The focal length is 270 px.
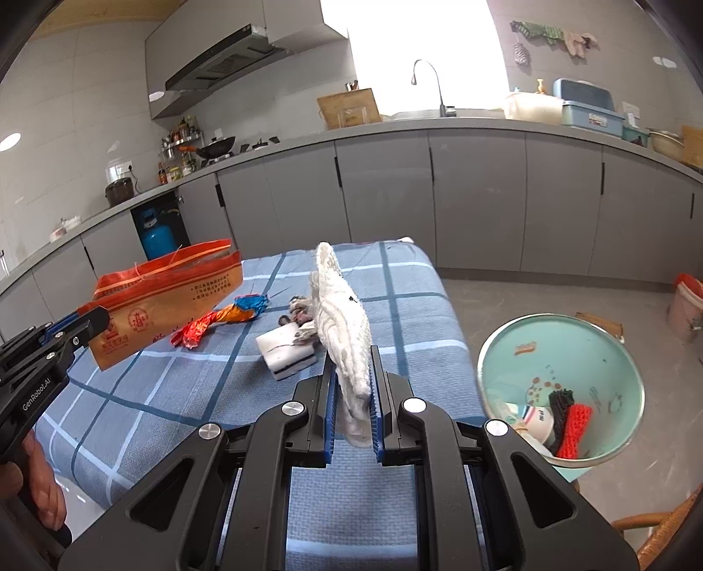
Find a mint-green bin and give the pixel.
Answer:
(624, 365)

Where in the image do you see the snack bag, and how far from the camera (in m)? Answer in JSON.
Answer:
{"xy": [175, 299], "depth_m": 0.183}

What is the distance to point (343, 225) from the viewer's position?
132.5 centimetres

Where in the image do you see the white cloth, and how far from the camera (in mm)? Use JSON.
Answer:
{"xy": [342, 321], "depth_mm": 120}

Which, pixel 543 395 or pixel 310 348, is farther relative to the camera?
pixel 543 395

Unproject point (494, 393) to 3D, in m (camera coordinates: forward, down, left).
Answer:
(0.320, 0.147, -0.205)

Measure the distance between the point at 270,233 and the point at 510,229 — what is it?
1.263 m

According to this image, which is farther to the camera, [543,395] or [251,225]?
[251,225]

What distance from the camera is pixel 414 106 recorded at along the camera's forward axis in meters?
1.331

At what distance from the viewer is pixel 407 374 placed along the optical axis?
0.259 meters

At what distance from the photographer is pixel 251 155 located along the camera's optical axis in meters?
1.279

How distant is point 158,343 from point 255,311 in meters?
0.190

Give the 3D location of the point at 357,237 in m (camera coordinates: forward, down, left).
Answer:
(1.335, -0.253, -0.050)

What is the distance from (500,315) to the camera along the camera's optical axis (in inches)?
39.88

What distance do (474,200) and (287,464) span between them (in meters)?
1.197

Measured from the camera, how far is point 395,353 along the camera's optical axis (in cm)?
28.7

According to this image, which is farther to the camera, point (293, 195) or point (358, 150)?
point (293, 195)

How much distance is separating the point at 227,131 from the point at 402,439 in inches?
95.48

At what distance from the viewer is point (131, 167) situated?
5.063 feet

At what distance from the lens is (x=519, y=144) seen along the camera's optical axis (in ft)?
2.707
